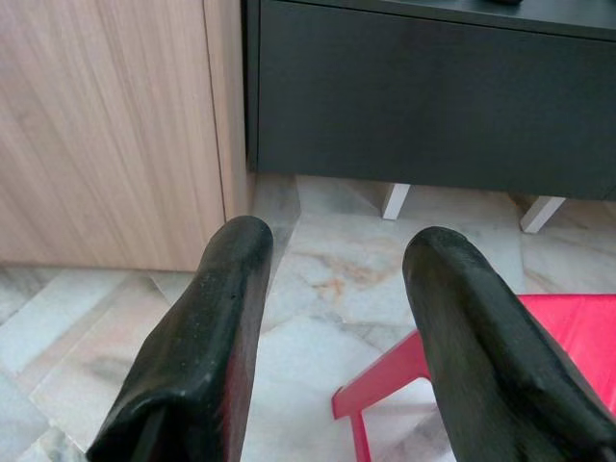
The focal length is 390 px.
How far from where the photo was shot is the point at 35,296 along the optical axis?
78.1cm

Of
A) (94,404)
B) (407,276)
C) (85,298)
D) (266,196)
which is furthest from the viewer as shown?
(266,196)

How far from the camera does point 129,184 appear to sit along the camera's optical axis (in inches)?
22.42

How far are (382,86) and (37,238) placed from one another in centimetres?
63.4

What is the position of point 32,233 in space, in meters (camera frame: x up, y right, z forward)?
(-0.006, -0.467, 0.660)

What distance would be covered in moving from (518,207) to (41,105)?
1110mm

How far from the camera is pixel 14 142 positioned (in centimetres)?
50.9

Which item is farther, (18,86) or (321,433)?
(321,433)

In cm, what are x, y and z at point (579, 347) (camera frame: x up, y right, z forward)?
(-10.7, 24.4, 34.9)

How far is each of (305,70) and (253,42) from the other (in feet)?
0.286

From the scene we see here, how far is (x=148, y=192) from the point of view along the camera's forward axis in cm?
58.2

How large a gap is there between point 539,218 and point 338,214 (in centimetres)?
51.2

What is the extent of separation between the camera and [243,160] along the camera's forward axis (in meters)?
0.693

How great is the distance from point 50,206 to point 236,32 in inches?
15.43

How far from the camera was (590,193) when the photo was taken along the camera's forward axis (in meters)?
0.807

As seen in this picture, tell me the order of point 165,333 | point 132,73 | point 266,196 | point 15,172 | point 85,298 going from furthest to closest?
point 266,196, point 85,298, point 15,172, point 132,73, point 165,333

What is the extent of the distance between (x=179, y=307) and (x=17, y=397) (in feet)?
2.647

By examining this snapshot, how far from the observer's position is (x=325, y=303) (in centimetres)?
83.8

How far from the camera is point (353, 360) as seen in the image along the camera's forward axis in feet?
2.508

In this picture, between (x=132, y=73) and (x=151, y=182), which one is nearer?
(x=132, y=73)

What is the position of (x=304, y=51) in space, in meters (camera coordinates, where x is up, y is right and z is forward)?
(0.265, -0.006, 0.580)

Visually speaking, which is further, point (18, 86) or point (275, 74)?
point (275, 74)

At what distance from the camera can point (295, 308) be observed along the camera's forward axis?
0.824m
